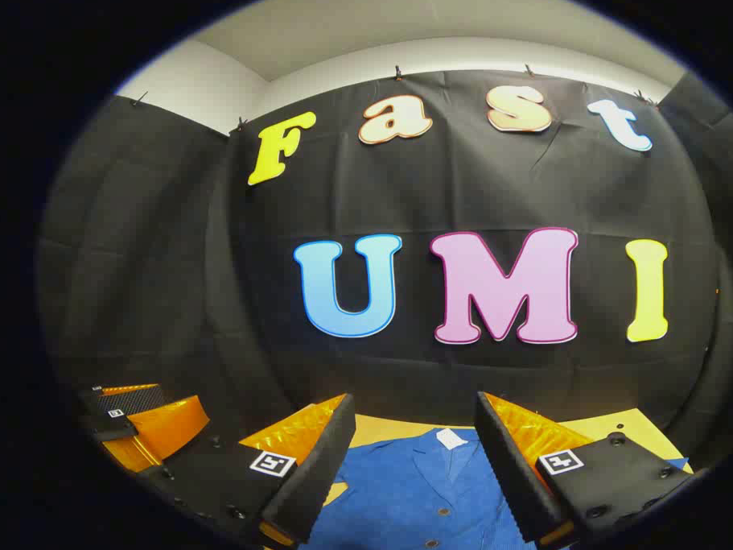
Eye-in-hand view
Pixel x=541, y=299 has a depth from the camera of 0.487 m.
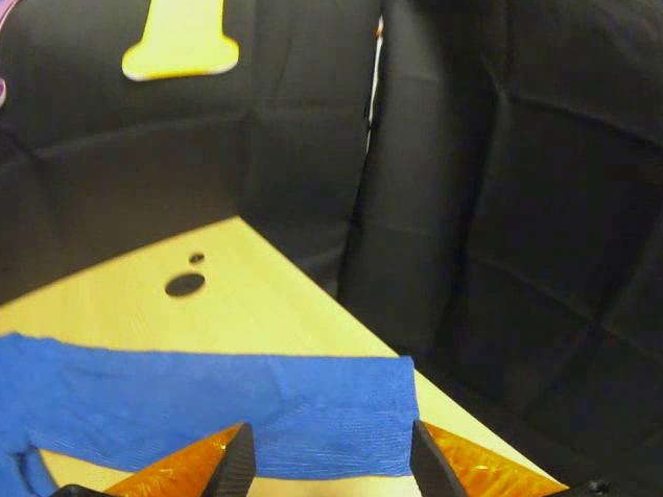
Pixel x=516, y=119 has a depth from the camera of 0.476 m.
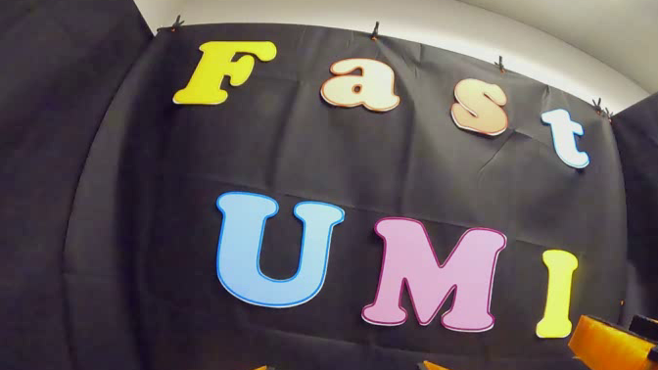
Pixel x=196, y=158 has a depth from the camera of 0.786 m.
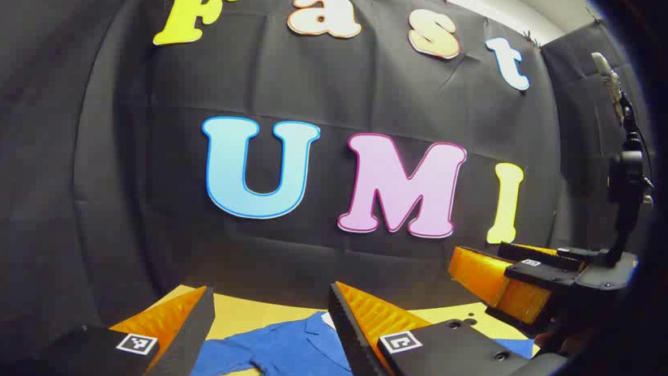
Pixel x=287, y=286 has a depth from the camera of 0.715 m.
